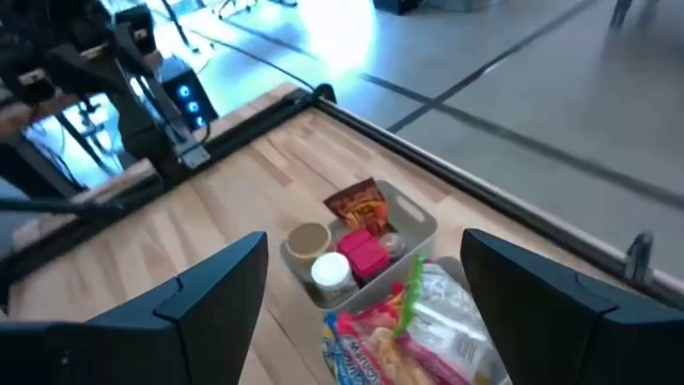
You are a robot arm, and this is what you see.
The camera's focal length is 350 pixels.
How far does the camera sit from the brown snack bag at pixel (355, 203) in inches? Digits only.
19.4

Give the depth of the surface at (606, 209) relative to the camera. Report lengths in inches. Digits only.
58.6

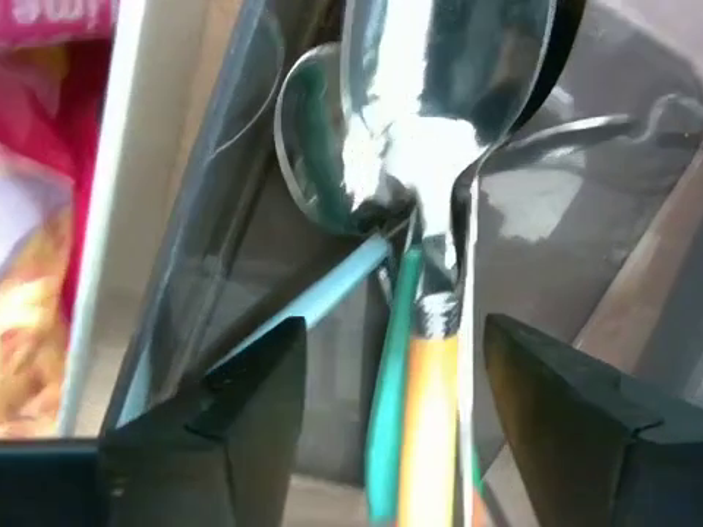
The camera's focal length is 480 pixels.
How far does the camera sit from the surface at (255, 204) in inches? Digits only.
5.5

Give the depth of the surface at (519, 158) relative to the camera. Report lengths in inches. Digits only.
5.6

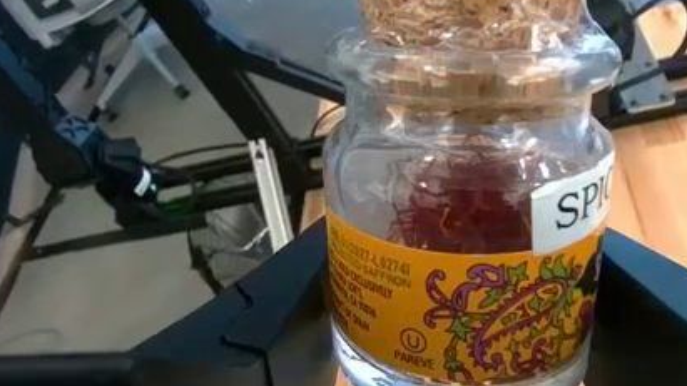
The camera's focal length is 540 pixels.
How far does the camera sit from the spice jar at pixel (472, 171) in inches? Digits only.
2.2

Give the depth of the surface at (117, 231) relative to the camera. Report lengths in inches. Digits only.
86.9

